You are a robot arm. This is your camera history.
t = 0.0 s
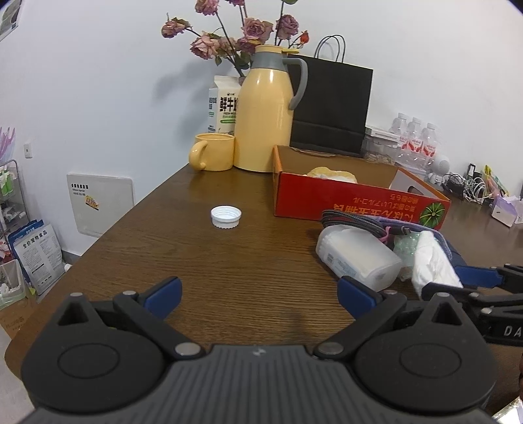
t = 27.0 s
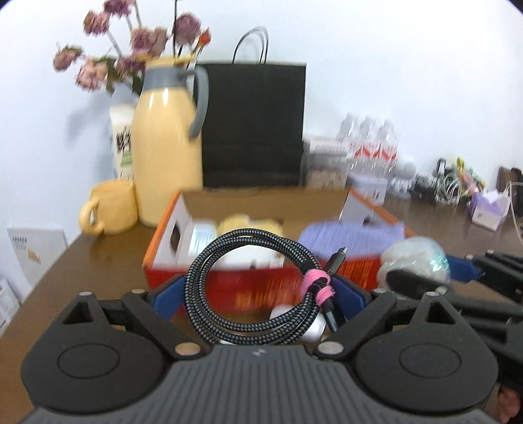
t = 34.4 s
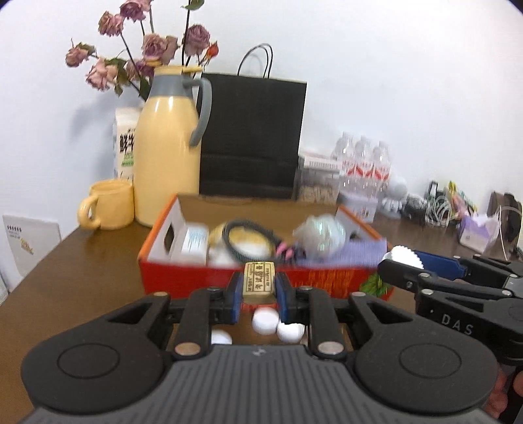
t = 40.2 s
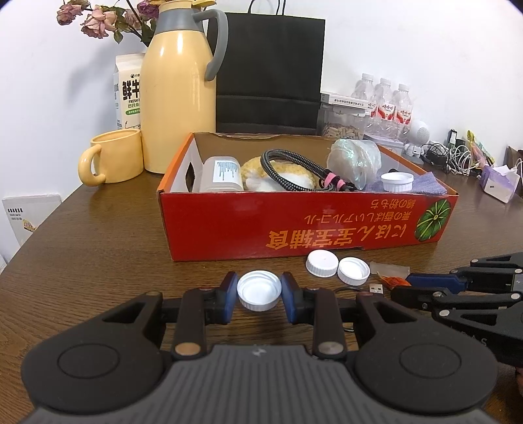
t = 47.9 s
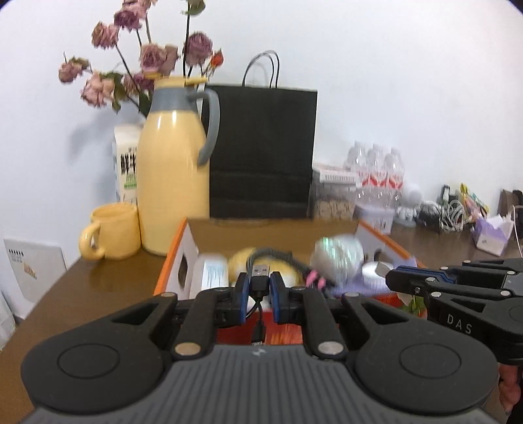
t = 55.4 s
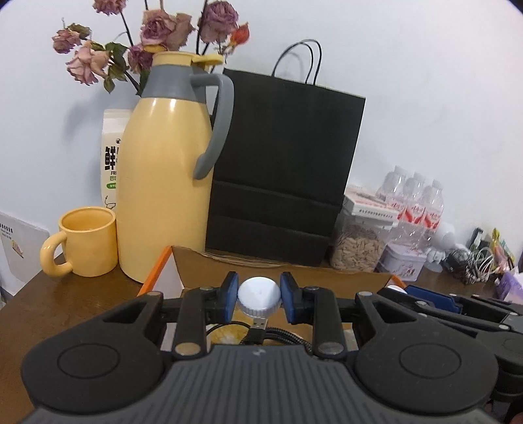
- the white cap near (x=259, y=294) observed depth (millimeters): 127
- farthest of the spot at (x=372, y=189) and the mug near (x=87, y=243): spot at (x=372, y=189)
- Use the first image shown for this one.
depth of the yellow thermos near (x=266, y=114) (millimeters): 510
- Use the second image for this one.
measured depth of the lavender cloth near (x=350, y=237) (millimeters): 304
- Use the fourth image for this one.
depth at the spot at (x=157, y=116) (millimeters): 342
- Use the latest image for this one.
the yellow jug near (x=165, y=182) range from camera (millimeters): 269
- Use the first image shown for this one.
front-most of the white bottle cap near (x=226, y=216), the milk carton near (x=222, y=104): white bottle cap
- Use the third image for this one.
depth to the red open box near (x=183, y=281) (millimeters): 237
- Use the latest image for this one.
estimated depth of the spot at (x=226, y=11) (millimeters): 256
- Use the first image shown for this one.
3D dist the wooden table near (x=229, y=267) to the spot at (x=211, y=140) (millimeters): 348
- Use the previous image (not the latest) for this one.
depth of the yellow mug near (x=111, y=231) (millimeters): 364
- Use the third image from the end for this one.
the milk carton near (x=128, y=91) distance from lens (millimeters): 379
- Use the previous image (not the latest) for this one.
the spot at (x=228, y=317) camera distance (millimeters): 93
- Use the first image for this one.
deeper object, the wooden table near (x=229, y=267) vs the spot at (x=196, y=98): spot at (x=196, y=98)
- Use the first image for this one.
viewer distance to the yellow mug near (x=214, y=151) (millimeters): 527
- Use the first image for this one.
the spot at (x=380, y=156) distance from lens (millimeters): 648
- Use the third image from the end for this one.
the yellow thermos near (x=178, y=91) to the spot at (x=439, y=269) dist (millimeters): 431
